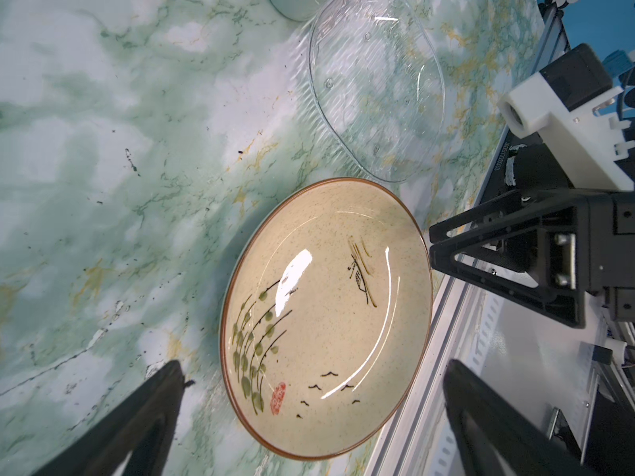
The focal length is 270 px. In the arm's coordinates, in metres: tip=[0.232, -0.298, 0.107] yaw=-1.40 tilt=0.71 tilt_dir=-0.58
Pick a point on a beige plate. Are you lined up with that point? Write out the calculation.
Beige plate: pixel (326, 314)
Where the gripper would land if it went straight down: (242, 315)
Error right in the picture ~ 0.069 m
Error up in the picture ~ -0.013 m
Picture right, in the arm's axes = (cos(yaw), sin(yaw)) = (cos(-1.40), sin(-1.40)) = (0.170, -0.985)
Picture up, in the arm's axes = (-sin(yaw), cos(yaw)) = (0.985, 0.170)
Move = error right * picture right + error up * picture up = 0.069 * (0.170, -0.985) + (-0.013) * (0.985, 0.170) = (-0.001, -0.070) m
New position = tip + move = (0.232, -0.298) + (-0.001, -0.070) = (0.231, -0.368) m
Distance to move = sqrt((-0.001)**2 + (-0.070)**2) = 0.070 m
Lined up (within 0.02 m)? 0.070 >= 0.02, so no
